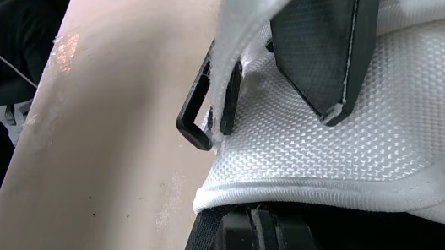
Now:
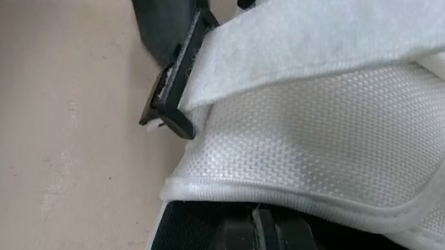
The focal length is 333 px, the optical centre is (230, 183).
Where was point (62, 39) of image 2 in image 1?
[170, 89]
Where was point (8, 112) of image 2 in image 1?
[134, 152]
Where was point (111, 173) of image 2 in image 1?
hidden
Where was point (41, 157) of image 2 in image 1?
[158, 182]
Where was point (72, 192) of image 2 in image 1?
[182, 208]
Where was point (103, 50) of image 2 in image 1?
hidden
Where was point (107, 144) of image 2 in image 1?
[208, 164]
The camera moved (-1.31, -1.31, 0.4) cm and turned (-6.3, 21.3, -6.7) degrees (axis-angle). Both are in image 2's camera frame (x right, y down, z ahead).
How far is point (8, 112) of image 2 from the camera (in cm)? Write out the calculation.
Match in image 1: (134, 152)
Lens distortion: small
With the camera's turn undone = (134, 152) rotated by (6.3, -21.3, 6.7) degrees = (-20, 82)
Disparity in y = 82 - 112 = -30 px
Pixels from centre = 82 - 183 = -101 px
Depth = (focal length × move down - pixels from centre × move ahead) / disparity = (333 × (-1.31) - (-101) × 0.4) / (-30) = (-436.23 - (-40.4)) / (-30) = -395.83 / (-30) = 13.2 cm
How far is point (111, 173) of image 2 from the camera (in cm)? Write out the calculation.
Match in image 1: hidden, so can't triangulate
Depth by eye ≈ 12.5 cm
